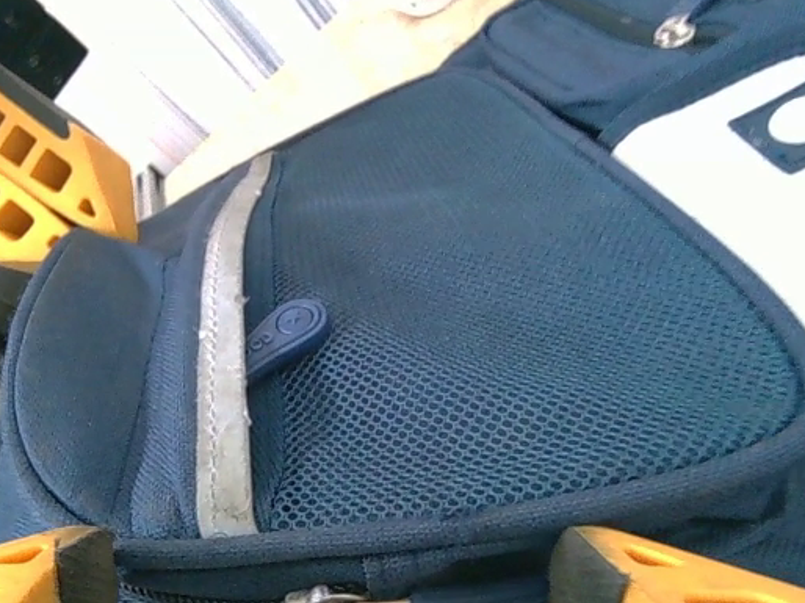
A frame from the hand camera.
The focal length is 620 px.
To separate the zipper @ (x=677, y=32) from the gripper, is it good advice to move the zipper @ (x=677, y=32) toward the camera image's left?
no

Taking x to grow rightward, would the offset dx = x_centre - x_object for the zipper @ (x=677, y=32) be positive or negative?
negative

